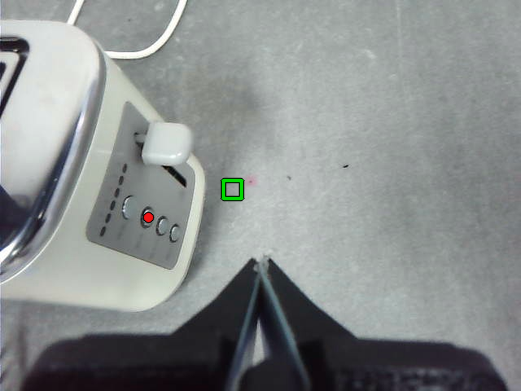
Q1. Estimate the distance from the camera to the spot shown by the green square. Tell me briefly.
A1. About 353 mm from the camera.

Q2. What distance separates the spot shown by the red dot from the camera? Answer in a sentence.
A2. The depth is 240 mm.

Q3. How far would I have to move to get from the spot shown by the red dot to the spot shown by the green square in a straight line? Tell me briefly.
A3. Just about 123 mm.

